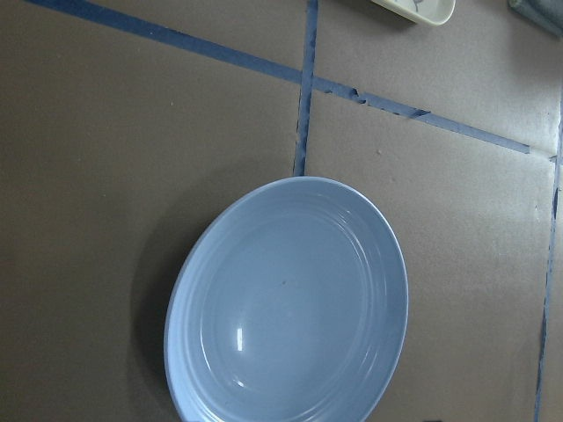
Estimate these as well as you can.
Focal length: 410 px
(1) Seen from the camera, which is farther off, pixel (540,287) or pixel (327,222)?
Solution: Pixel (540,287)
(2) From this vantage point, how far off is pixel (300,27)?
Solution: 35.4 centimetres
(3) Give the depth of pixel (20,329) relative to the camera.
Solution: 24.1 centimetres
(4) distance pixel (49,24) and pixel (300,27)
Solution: 19.5 centimetres
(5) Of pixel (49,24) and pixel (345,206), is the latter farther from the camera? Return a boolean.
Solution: True
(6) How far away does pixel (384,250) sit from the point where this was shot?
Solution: 37.7 centimetres
